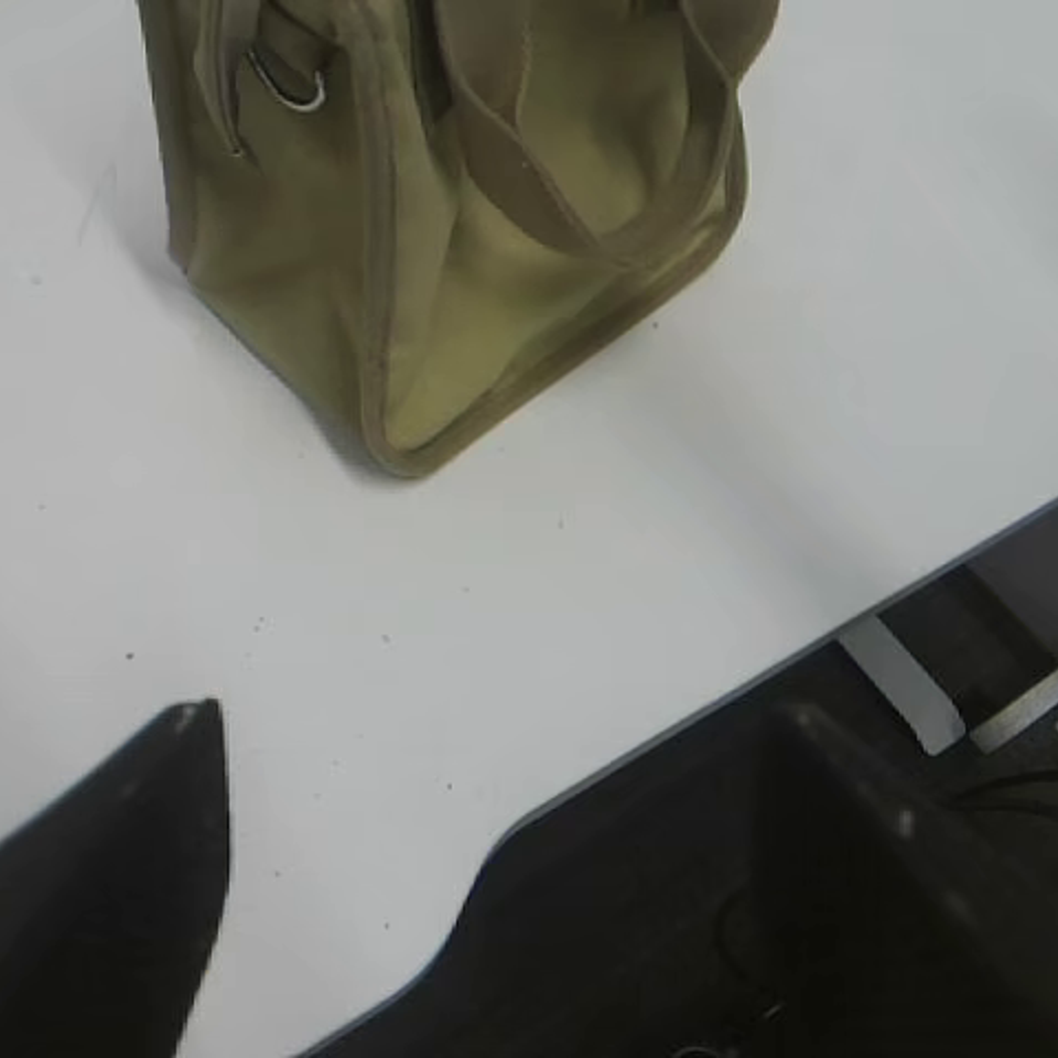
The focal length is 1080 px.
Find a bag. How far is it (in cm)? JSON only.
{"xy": [433, 199], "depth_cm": 34.1}
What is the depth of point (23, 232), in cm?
46.4
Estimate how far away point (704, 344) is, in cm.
45.9
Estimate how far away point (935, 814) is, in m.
0.09
